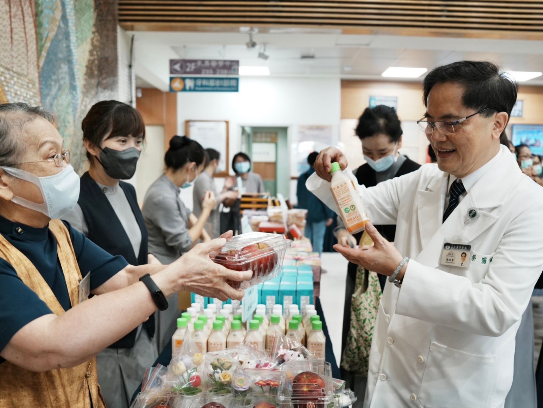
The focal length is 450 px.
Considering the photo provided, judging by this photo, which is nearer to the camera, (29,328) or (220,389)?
(29,328)

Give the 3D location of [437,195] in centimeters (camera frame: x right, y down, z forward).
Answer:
(63, -3, 174)

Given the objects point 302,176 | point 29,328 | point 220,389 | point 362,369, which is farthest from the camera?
point 302,176

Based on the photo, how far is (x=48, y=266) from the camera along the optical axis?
129 centimetres

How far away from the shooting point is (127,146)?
92.3 inches

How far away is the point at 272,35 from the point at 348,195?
187 inches

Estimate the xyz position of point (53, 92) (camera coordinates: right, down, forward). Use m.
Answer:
(-1.81, -0.93, 3.70)

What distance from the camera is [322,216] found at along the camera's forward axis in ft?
23.1

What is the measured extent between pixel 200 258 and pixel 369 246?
56 cm

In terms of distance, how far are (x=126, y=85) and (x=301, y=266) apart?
4.07m

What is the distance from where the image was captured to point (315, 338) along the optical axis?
6.43 ft

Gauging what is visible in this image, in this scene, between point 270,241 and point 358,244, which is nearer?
point 270,241

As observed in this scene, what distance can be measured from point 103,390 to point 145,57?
6075mm

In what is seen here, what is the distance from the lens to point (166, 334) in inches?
127

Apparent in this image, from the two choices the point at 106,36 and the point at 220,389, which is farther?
the point at 106,36

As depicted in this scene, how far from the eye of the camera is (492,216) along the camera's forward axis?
150 cm

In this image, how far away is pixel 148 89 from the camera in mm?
9908

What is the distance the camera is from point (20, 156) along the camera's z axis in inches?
48.7

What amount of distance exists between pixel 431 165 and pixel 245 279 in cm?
104

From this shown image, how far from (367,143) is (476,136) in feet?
4.79

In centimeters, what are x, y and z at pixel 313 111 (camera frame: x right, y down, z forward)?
(94, -206, 1008)

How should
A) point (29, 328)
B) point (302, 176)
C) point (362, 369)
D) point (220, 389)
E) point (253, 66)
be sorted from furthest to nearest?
point (253, 66)
point (302, 176)
point (362, 369)
point (220, 389)
point (29, 328)

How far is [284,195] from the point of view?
414 inches
